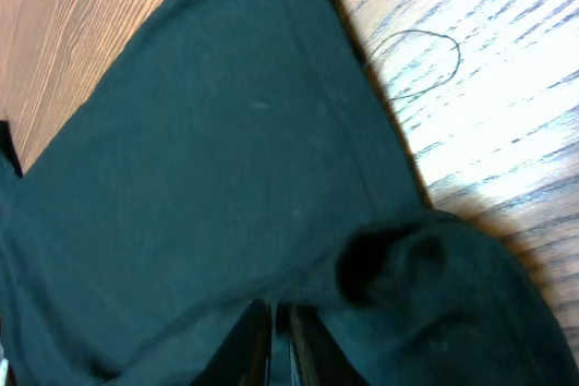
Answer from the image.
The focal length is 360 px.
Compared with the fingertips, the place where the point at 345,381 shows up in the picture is lower.
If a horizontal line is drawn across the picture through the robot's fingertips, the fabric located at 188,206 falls above it.
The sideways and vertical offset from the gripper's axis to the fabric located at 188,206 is 52 millimetres to the left and 23 millimetres down.
